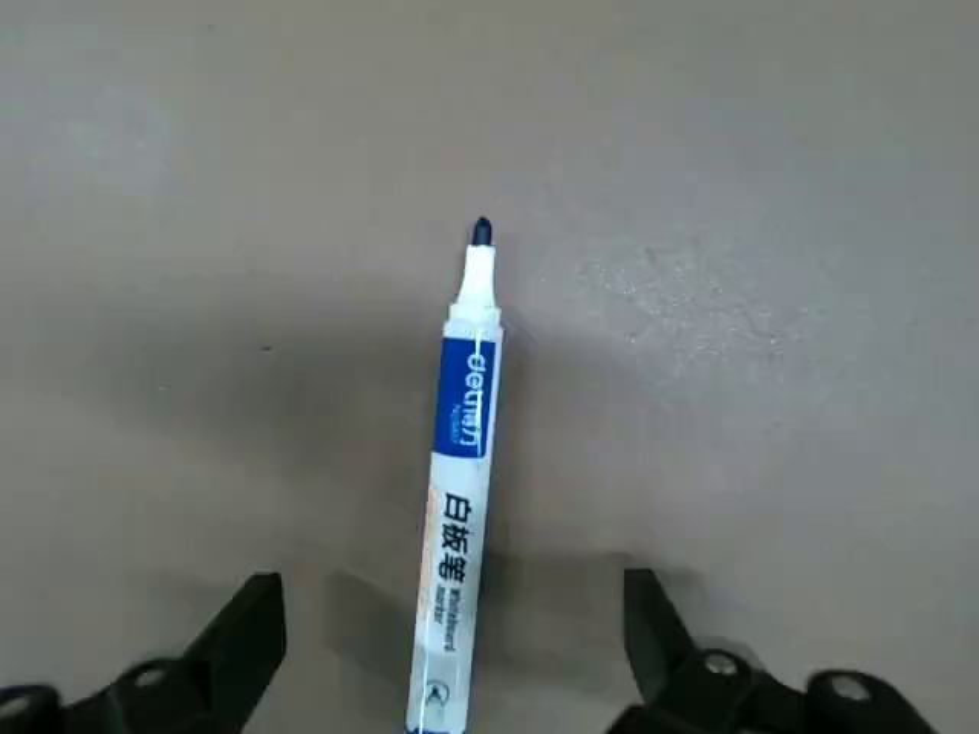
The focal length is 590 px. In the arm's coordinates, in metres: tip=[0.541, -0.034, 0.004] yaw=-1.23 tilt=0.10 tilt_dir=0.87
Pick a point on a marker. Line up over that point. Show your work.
Marker: pixel (459, 476)
Where the gripper would land: (458, 577)
Gap right in the image ≈ 0.002 m
Gap up in the image ≈ 0.029 m
Image right, in the arm's axes = (cos(yaw), sin(yaw)) = (cos(-1.23), sin(-1.23)) = (0.334, -0.942)
Image up, in the arm's axes = (-sin(yaw), cos(yaw)) = (0.942, 0.334)
Move = gap right × image right + gap up × image up = 0.002 × (0.334, -0.942) + 0.029 × (0.942, 0.334) = (0.028, 0.008) m
Goal = tip + move = (0.541, -0.034) + (0.028, 0.008) = (0.569, -0.026) m
Length of the move = √(0.028² + 0.008²) = 0.029 m
Lined up to begin with (within 0.02 m)? 0.029 ≥ 0.02, so no
